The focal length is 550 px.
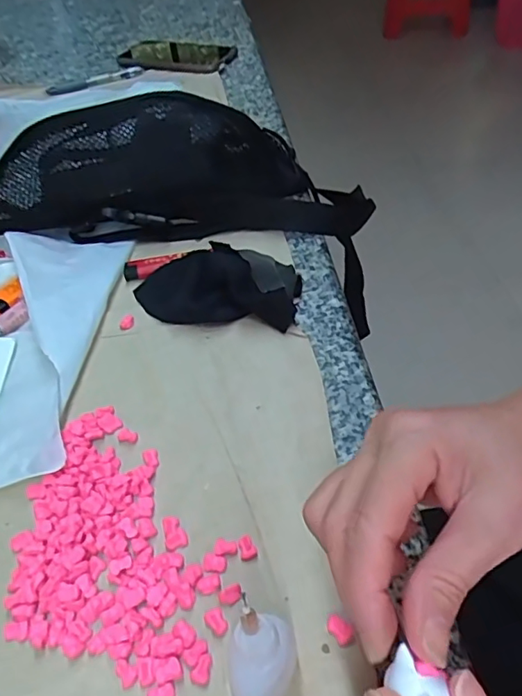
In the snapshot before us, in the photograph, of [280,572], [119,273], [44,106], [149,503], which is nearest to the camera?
[280,572]

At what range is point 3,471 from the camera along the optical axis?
0.336 metres

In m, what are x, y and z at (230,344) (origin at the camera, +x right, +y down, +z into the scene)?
(-0.022, -0.003, 0.396)

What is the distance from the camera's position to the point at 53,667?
261 millimetres

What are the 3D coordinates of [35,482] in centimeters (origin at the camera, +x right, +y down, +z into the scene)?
(-13.3, 7.9, 32.6)

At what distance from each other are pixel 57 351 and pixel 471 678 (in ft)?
0.998

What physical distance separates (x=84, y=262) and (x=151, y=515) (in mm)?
245

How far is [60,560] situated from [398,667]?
0.593 ft

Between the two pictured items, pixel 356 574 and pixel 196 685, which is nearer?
pixel 356 574

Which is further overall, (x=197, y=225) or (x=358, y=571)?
(x=197, y=225)

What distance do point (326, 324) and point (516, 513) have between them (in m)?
0.221

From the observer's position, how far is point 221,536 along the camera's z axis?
0.297m

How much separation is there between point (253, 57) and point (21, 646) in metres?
0.765

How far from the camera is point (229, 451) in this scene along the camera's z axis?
1.096 ft

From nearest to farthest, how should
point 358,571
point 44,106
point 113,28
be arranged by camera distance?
point 358,571 → point 44,106 → point 113,28

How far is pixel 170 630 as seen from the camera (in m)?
0.268

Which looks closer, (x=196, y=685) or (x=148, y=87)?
(x=196, y=685)

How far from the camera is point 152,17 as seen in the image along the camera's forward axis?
97.4cm

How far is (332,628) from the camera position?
259 mm

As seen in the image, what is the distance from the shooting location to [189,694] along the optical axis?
24.8cm

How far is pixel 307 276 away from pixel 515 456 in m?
0.259

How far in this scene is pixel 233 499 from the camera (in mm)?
311

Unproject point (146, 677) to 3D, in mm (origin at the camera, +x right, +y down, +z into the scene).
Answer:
(-52, 150, 252)
